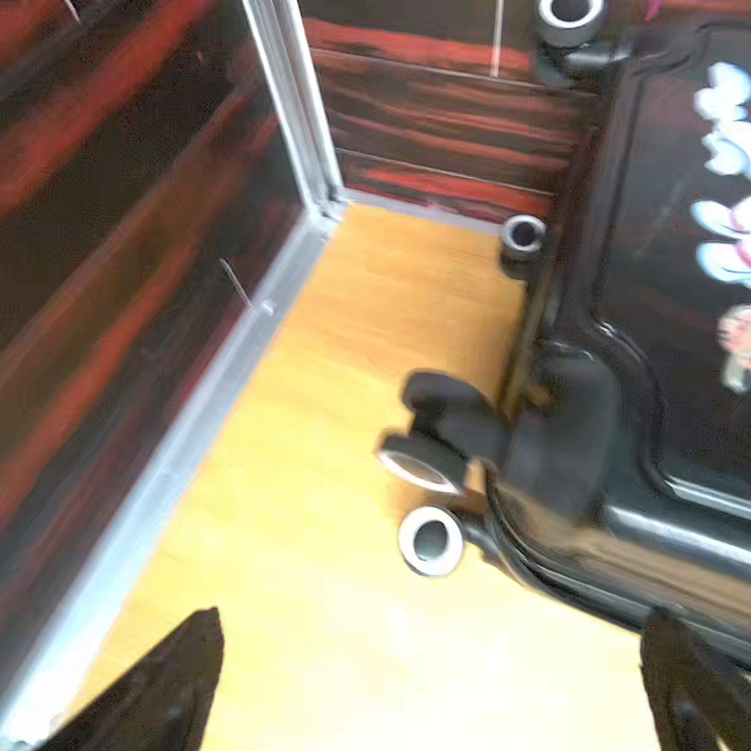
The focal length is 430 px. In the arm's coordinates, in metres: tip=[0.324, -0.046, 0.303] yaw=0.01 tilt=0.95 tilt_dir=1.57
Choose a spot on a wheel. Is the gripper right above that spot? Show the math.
Wheel: at (429, 531)
Where the gripper would land: (405, 618)
Offset right in the image ≈ 0.021 m
Offset up in the image ≈ 0.063 m
Image right, in the arm's axes = (cos(yaw), sin(yaw)) = (cos(0.01), sin(0.01)) = (1.000, 0.010)
Image up, in the arm's axes = (-sin(yaw), cos(yaw)) = (-0.010, 1.000)
Move = offset right × image right + offset up × image up = 0.021 × (1.000, 0.010) + 0.063 × (-0.010, 1.000) = (0.020, 0.063) m
Goal = tip + move = (0.324, -0.046) + (0.020, 0.063) = (0.344, 0.017) m
Distance to move = √(0.020² + 0.063²) = 0.066 m
Lined up (within 0.02 m)? 0.066 ≥ 0.02, so no
